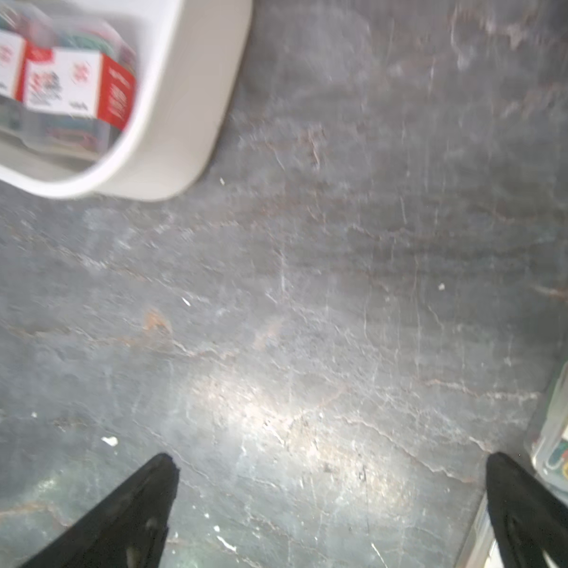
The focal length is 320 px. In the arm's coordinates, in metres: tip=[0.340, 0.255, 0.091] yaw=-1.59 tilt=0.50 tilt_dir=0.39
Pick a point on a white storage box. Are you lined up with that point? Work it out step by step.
White storage box: at (187, 36)
Where the gripper would land: (364, 380)
Gap right in the image ≈ -0.067 m
Gap up in the image ≈ 0.144 m
Image right, in the arm's axes = (cos(yaw), sin(yaw)) = (cos(-1.59), sin(-1.59)) = (-0.019, -1.000)
Image up, in the arm's axes = (-sin(yaw), cos(yaw)) = (1.000, -0.019)
Move = gap right × image right + gap up × image up = -0.067 × (-0.019, -1.000) + 0.144 × (1.000, -0.019) = (0.145, 0.064) m
New position = tip + move = (0.340, 0.255) + (0.145, 0.064) = (0.485, 0.319) m
Distance to move = √(0.145² + 0.064²) = 0.158 m
Lined up (within 0.02 m)? 0.158 ≥ 0.02, so no
